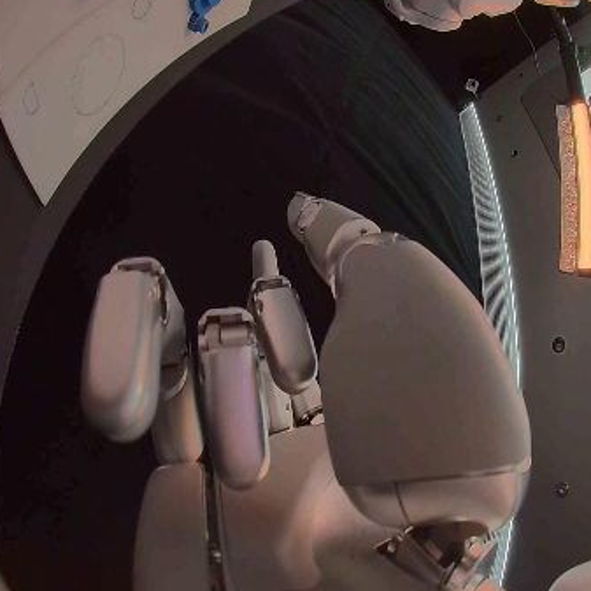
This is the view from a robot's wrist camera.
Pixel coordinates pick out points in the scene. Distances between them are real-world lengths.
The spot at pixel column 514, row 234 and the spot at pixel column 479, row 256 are 0.4m apart.
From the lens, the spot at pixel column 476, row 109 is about 2.0m away.
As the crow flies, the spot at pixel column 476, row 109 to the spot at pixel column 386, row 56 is 1.6m.
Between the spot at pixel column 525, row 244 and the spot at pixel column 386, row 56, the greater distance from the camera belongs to the spot at pixel column 386, row 56.
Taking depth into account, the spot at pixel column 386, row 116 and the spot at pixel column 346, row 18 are 0.9m apart.
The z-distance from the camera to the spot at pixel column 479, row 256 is 1.3m.
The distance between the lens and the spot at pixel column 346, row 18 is 1.3m.
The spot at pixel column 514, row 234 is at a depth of 1.3m.
